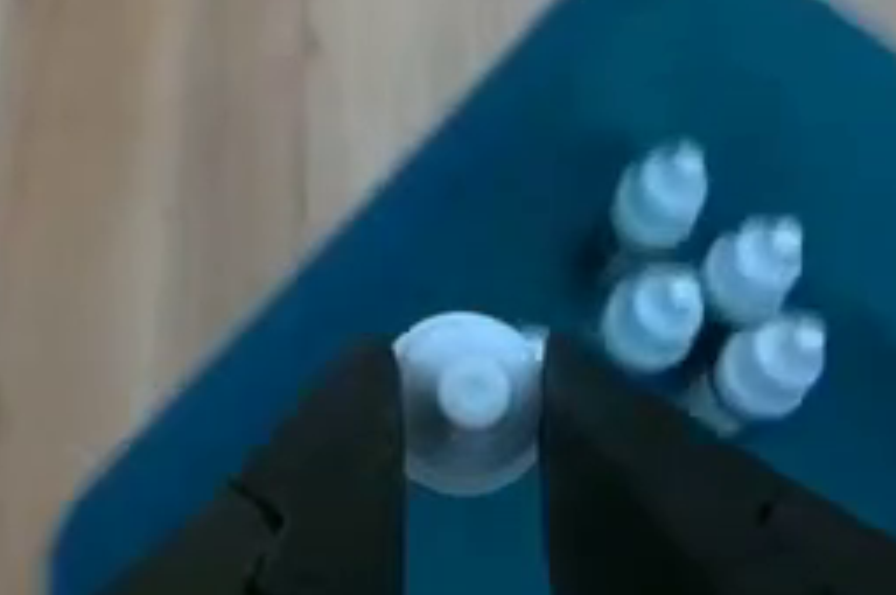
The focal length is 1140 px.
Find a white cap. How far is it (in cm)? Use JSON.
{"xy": [659, 194], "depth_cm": 23.6}
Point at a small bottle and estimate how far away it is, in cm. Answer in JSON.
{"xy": [754, 390], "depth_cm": 22.6}
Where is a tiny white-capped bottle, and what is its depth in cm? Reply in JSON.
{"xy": [754, 260], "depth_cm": 22.9}
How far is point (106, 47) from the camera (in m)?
0.284
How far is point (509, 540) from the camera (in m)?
0.241
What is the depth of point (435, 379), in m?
0.104
